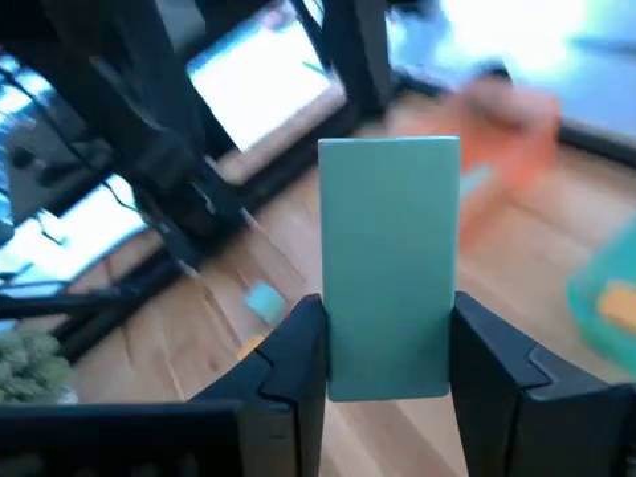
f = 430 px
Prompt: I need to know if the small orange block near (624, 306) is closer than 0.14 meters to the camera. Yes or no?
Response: no

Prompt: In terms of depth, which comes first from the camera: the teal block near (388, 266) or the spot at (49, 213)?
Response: the teal block near (388, 266)

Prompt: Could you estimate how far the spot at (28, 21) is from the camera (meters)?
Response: 0.16 meters

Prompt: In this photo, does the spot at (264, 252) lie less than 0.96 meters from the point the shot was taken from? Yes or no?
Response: yes

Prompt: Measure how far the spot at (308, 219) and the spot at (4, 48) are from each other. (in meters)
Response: 0.43 meters

